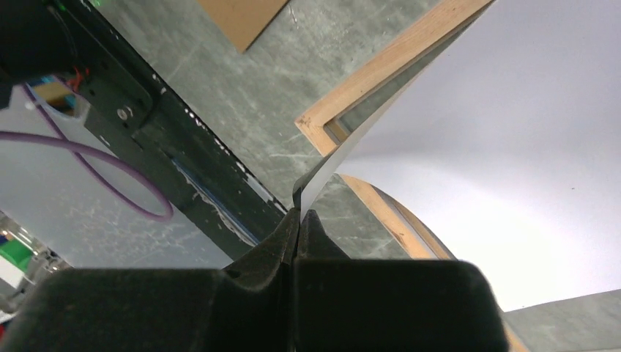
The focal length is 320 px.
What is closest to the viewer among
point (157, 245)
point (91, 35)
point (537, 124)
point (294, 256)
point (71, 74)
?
point (294, 256)

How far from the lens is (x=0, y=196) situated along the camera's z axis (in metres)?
0.510

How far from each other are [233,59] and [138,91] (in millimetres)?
99

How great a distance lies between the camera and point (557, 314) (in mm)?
266

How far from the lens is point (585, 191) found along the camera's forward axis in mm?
202

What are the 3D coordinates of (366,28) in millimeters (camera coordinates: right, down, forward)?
(31, -90, 195)

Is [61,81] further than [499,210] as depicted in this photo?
Yes

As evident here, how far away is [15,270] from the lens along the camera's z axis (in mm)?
642

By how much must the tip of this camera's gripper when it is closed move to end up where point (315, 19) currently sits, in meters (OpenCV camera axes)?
(0.005, -0.118, 0.053)

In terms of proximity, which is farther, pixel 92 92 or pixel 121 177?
pixel 121 177

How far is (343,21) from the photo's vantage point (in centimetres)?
19.8

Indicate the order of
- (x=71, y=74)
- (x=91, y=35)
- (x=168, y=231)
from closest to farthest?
(x=91, y=35) < (x=71, y=74) < (x=168, y=231)

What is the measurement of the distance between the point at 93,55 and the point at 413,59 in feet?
0.860

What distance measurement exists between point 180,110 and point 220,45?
78mm

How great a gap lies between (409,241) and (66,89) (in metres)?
0.354

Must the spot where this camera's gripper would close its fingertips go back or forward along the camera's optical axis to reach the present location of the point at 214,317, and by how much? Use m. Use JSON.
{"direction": "back", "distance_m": 0.116}

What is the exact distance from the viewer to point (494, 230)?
0.768ft

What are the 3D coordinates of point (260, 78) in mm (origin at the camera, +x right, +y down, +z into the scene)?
(-42, -72, 240)

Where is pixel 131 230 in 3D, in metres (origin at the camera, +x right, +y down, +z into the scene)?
(-0.249, 0.075, 0.425)

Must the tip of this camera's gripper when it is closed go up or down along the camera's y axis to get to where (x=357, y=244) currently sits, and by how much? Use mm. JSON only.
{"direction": "down", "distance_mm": 47}

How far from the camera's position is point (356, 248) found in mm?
303

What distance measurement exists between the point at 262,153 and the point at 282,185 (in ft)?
0.114

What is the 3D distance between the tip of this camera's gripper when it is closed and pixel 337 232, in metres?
0.157

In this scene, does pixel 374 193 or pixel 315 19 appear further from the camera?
pixel 374 193

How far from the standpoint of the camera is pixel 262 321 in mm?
51

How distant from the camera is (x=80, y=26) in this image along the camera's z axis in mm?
257

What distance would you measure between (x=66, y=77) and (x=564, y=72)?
39.1cm
